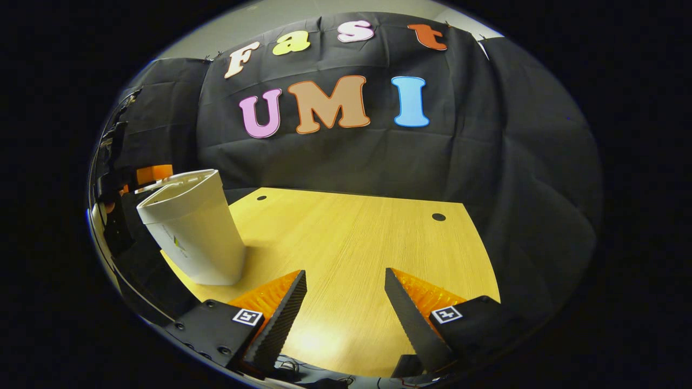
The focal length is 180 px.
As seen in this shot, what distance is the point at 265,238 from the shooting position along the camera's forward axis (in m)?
0.565

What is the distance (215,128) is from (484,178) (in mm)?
1666

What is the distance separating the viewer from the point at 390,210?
0.727 metres

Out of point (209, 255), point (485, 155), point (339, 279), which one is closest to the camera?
point (209, 255)

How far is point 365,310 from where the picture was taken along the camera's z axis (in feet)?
1.055

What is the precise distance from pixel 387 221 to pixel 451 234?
9.69 inches

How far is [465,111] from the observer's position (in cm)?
58.2

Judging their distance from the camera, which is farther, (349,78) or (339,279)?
(349,78)

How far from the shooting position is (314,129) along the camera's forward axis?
790 millimetres

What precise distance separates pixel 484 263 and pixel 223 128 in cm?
151.0

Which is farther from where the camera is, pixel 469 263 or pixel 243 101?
pixel 243 101

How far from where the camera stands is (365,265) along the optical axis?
45.0 centimetres

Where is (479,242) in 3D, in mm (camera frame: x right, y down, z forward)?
(483, 123, 486)

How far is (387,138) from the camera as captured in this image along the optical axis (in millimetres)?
755

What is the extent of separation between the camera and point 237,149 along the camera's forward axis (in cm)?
90.0

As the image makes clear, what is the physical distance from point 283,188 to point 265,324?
1010 mm

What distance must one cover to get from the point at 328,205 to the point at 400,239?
14.46 inches

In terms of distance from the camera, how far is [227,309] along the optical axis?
0.068 m

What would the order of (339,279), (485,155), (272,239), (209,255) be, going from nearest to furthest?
(209,255), (339,279), (272,239), (485,155)

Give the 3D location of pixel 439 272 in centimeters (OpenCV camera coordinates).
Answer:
(25.7, 18.3, 40.1)

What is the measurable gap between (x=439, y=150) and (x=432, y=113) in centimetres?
21.0

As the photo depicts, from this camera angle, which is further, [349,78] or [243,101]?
[243,101]

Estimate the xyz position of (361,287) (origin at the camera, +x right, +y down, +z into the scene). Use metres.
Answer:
(0.042, 0.199, 0.381)
